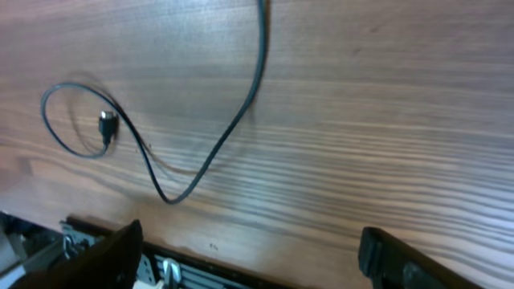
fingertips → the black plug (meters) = 0.331
